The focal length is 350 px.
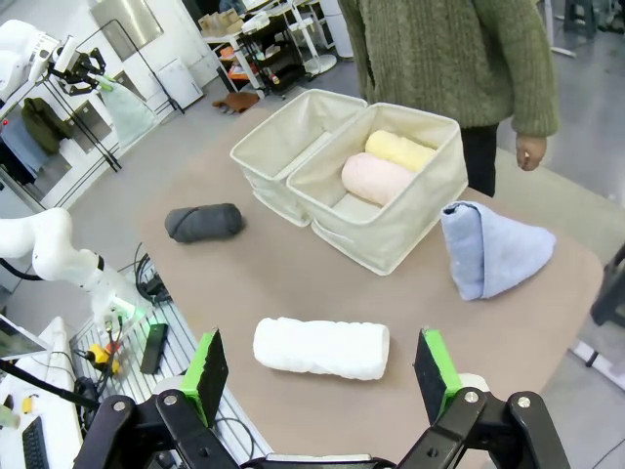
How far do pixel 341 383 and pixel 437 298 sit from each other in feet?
0.685

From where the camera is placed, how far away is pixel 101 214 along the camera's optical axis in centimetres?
313.5

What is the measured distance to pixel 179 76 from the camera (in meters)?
3.655

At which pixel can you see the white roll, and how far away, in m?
(323,348), 0.493 m

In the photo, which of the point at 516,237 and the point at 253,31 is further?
the point at 253,31

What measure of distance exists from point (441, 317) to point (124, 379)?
2.854 ft

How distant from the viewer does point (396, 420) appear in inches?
18.24

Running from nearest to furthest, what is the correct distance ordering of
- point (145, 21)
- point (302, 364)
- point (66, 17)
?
point (302, 364) < point (66, 17) < point (145, 21)

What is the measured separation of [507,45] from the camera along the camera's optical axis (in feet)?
1.590

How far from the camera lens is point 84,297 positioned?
7.928 ft

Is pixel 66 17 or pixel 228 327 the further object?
pixel 66 17

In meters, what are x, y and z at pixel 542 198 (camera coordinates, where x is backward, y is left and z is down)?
(-1.513, -1.153, -0.222)

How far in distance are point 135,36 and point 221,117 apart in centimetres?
166.8

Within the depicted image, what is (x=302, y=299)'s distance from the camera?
652 millimetres

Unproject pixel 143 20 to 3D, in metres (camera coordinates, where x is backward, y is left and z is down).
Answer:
(-3.266, 2.017, -2.643)

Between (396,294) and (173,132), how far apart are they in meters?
3.740

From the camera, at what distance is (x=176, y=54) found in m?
3.745

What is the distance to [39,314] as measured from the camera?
8.483 feet
